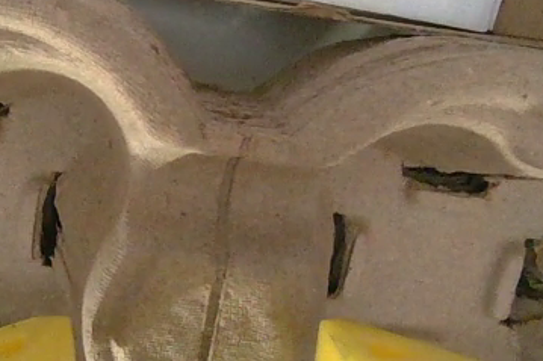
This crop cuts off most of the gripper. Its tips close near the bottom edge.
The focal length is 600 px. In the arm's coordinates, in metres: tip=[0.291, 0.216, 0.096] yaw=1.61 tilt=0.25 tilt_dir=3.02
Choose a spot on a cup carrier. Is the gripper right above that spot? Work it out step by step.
Cup carrier: pixel (191, 271)
Where the gripper would land: (196, 346)
Error right in the picture ≈ -0.001 m
Error up in the picture ≈ 0.012 m
Picture right, in the arm's axes = (cos(yaw), sin(yaw)) = (cos(1.61), sin(1.61)) = (-0.039, 0.999)
Picture up, in the arm's axes = (-sin(yaw), cos(yaw)) = (-0.999, -0.039)
Move = error right × picture right + error up × picture up = -0.001 × (-0.039, 0.999) + 0.012 × (-0.999, -0.039) = (-0.012, -0.001) m
New position = tip + move = (0.291, 0.216) + (-0.012, -0.001) = (0.279, 0.215) m
Distance to move = √((-0.012)² + (-0.001)²) = 0.012 m
Lined up (within 0.02 m)? 0.012 < 0.02, so yes
